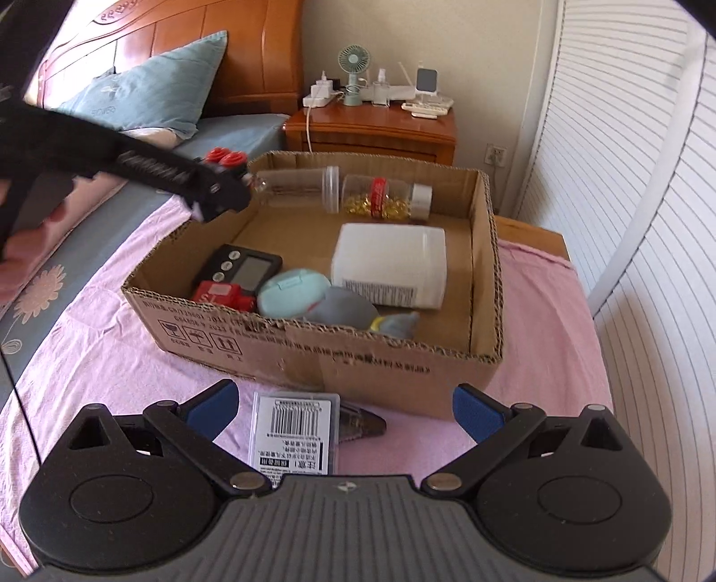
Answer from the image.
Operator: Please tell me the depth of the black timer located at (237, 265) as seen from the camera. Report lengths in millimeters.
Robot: 286 millimeters
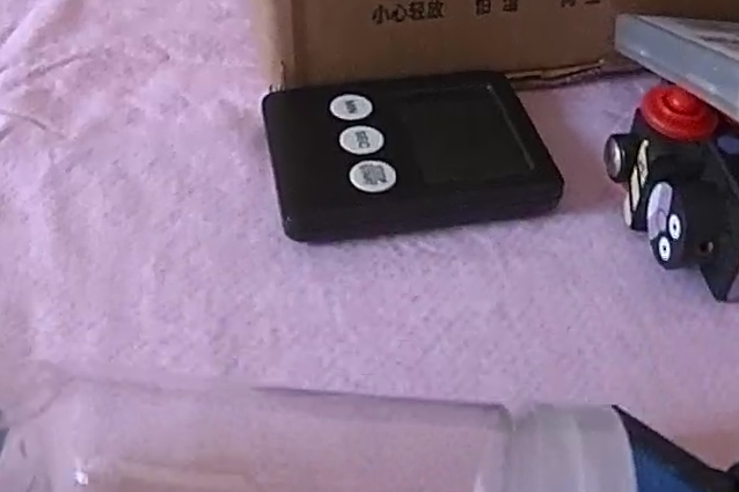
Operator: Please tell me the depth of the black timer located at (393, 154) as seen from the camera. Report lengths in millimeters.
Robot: 209 millimeters
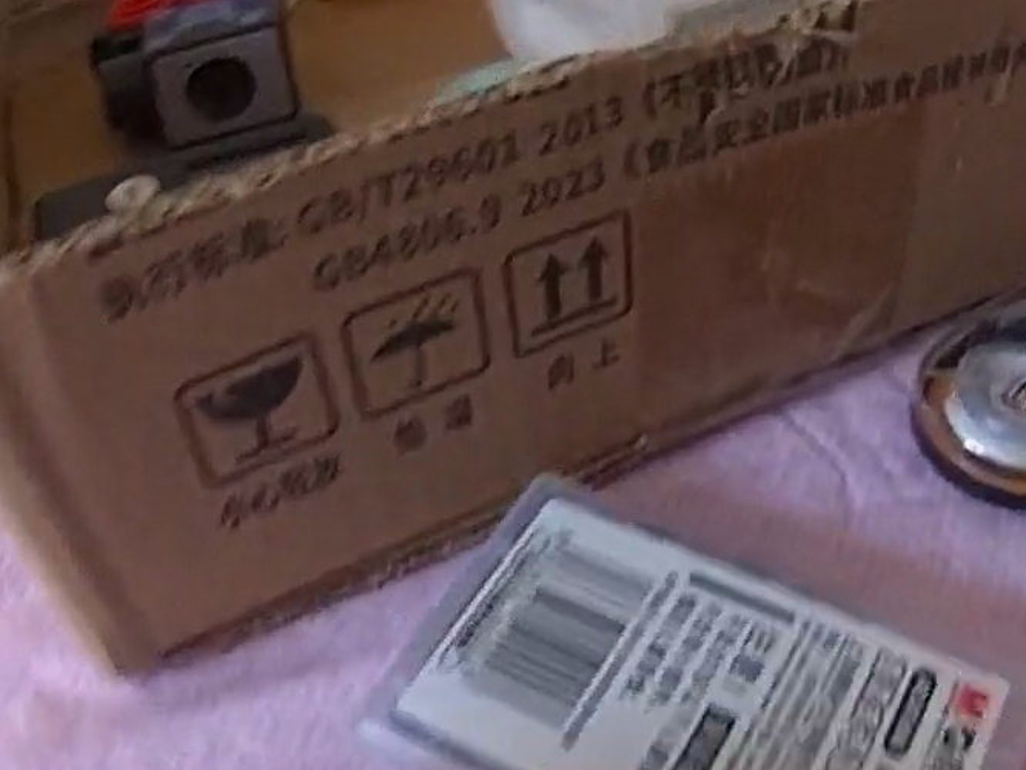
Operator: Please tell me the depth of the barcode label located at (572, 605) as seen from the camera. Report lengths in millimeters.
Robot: 173 millimeters
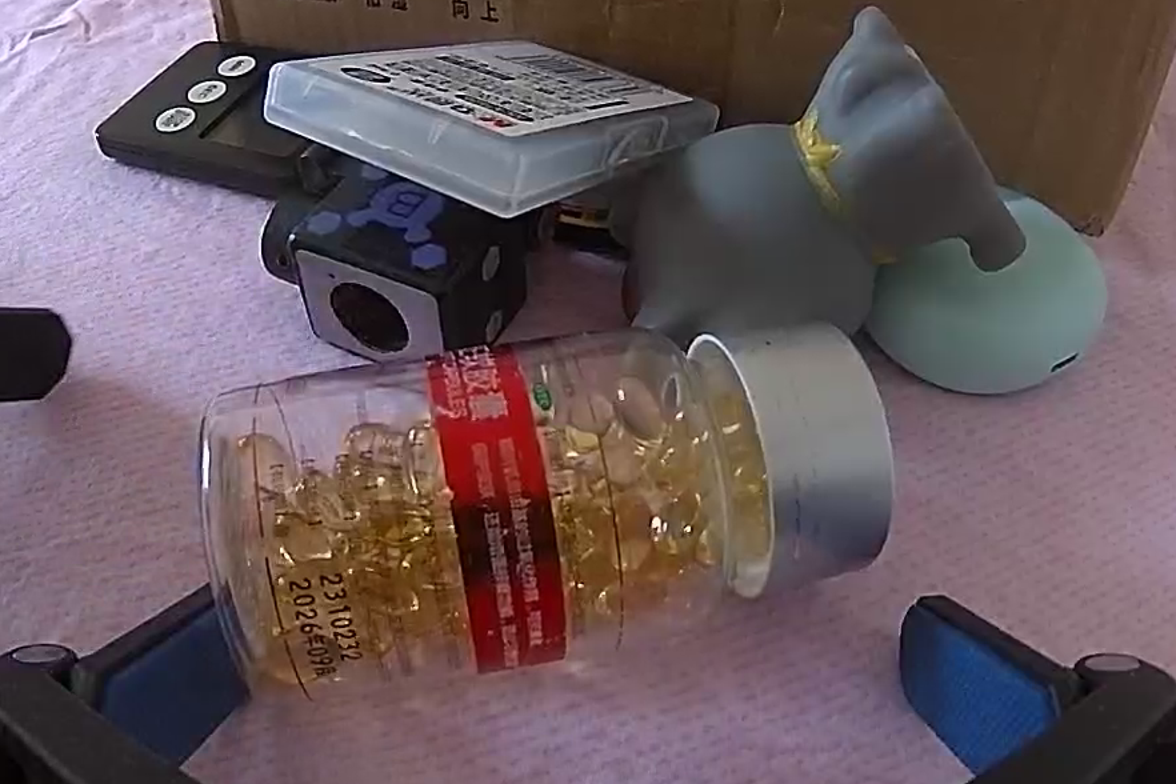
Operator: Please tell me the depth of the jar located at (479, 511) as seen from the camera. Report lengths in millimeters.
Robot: 121 millimeters
